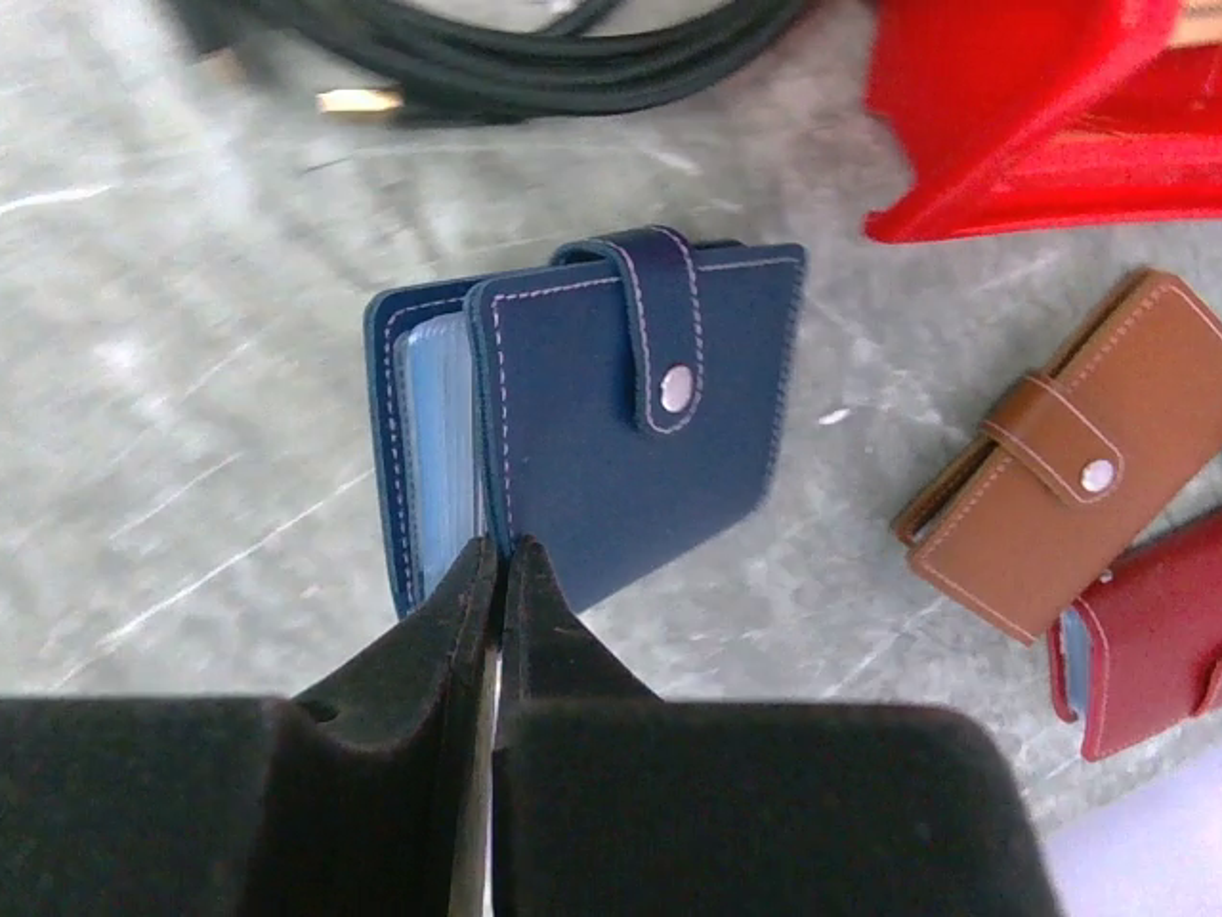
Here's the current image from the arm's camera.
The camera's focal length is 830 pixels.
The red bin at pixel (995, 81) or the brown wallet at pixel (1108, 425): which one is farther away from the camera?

brown wallet

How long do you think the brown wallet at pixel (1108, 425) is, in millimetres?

104

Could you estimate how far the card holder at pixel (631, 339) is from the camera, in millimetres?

155

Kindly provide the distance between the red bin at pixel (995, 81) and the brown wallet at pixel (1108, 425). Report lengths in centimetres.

13.1

